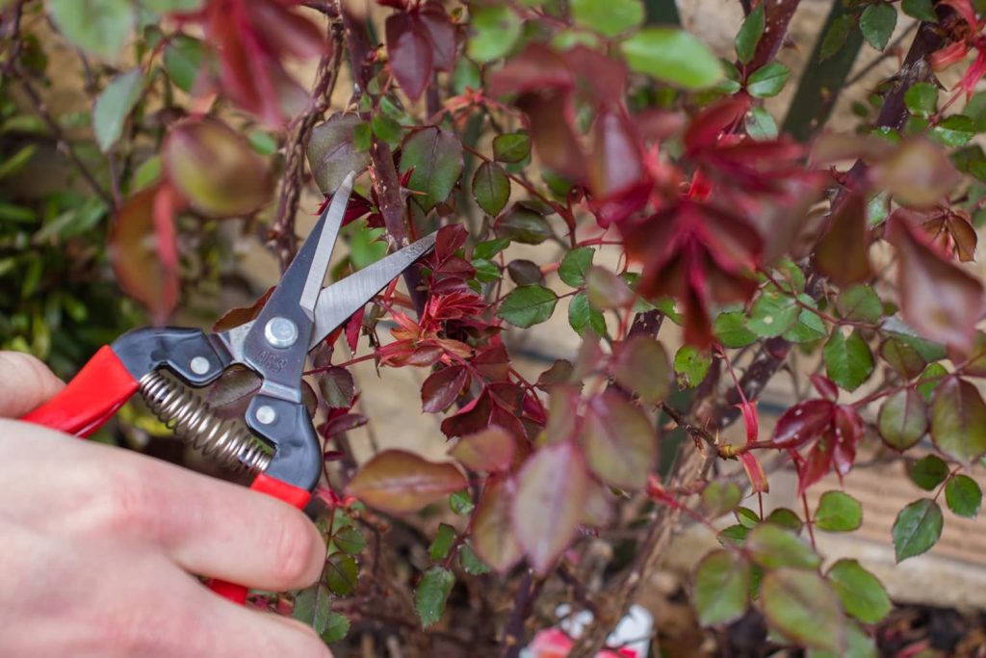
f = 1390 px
please estimate depth for the coiled spring at (202, 424)
Measure in meters. -> Approx. 0.465 m.
how far away is the scissors from the camera in this shot
Measure in meters. -> Approx. 0.469 m.
The stainless steel blade at (325, 247) — real length (meters)? -> Approx. 0.051 m.
If you measured the coiled spring at (202, 424) with a tape, what would you get along its longest side (meters)? -> Approx. 0.051 m.
